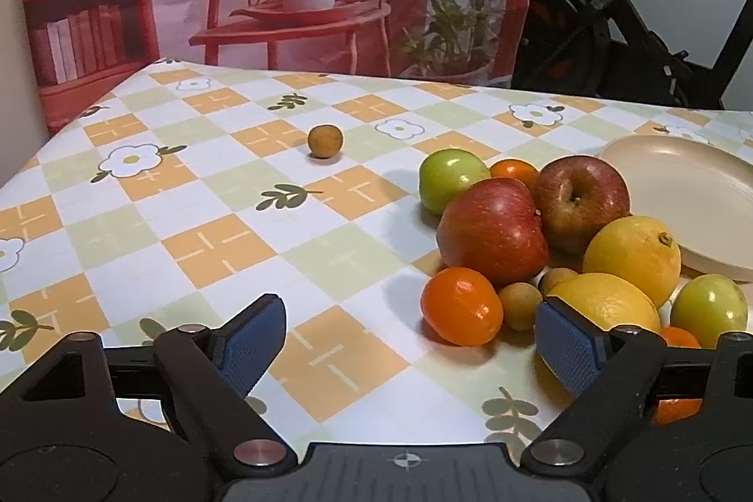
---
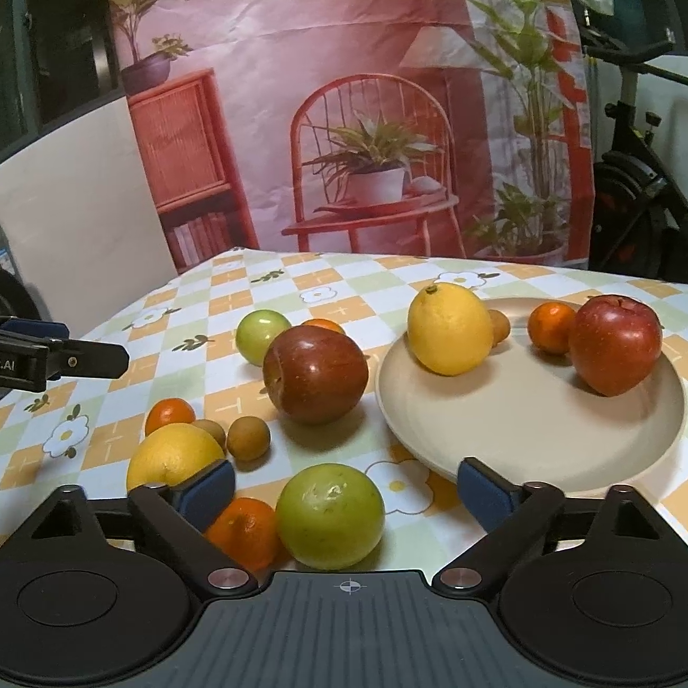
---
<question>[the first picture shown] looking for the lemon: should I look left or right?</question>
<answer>right</answer>
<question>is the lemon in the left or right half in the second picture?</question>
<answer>right</answer>
